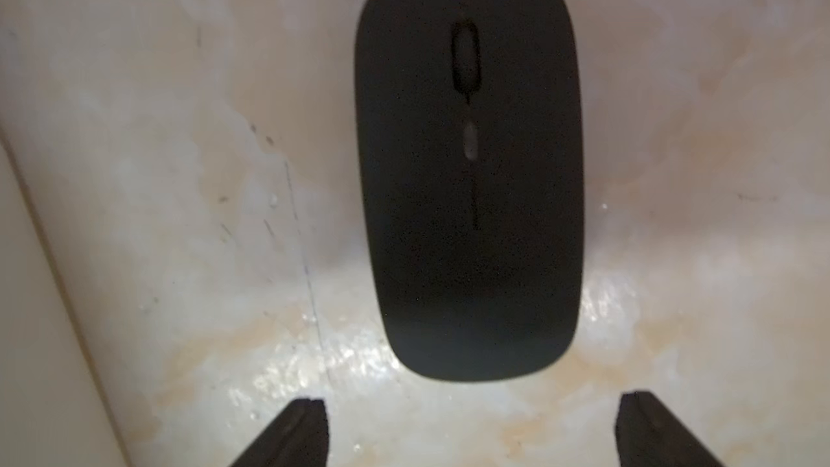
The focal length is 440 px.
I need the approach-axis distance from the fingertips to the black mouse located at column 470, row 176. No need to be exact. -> around 4 centimeters
